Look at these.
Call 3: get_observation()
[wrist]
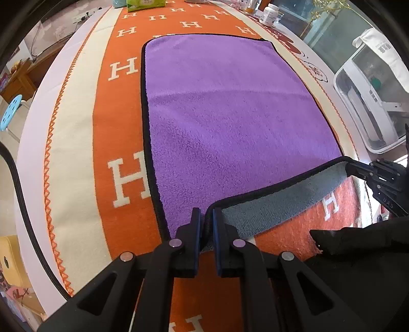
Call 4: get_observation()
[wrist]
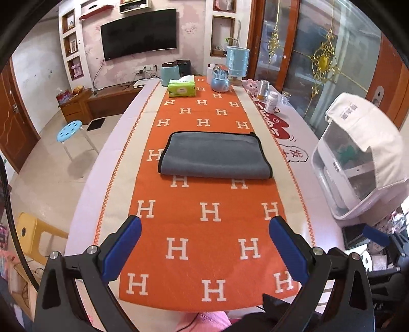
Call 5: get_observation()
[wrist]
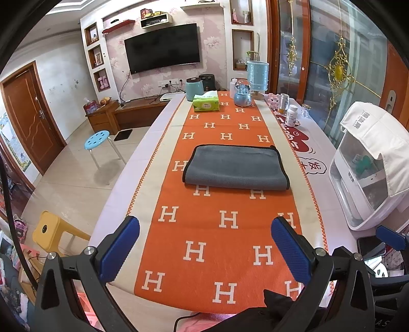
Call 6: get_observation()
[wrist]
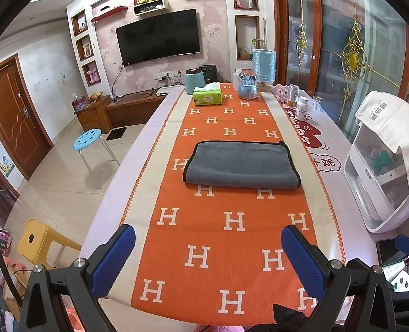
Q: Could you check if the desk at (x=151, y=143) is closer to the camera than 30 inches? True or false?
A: true
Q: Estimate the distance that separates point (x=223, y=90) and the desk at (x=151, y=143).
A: 22.7 inches
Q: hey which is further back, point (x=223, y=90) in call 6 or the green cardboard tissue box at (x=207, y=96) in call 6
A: point (x=223, y=90) in call 6
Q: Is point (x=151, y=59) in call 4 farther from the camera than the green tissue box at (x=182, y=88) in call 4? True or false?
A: true
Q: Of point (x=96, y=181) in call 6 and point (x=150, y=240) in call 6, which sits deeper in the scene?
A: point (x=96, y=181) in call 6
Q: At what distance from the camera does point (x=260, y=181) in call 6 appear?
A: 16.1 inches
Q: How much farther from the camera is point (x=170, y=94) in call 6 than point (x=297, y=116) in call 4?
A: 12.2 inches
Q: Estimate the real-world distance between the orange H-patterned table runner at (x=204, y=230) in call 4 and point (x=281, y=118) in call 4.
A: 23.9 inches
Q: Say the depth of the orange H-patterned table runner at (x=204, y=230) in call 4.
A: 12.5 inches
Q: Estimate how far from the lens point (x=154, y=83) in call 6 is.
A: 89.2 inches
